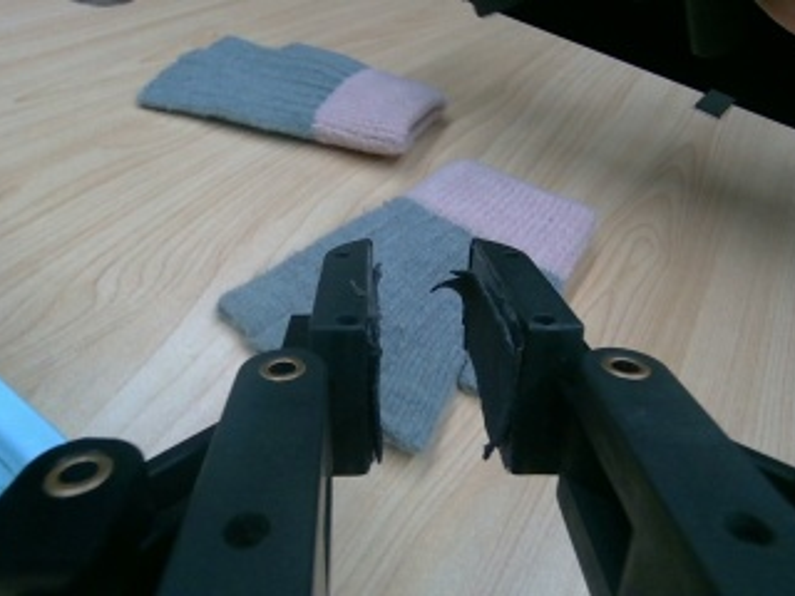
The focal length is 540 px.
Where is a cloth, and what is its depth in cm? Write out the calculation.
Position in the image: (294, 90)
Edges: (172, 65), (435, 119)
Size in the image = √((435 − 172)² + (119 − 65)²) = 268 px
Physical size ≈ 15.2 cm
Distance = focal length × physical size ÷ size in the image = 540 × 15.2 ÷ 268 = 30.6 cm
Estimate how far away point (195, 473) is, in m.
0.070
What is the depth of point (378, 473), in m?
0.166
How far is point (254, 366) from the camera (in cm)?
7.6
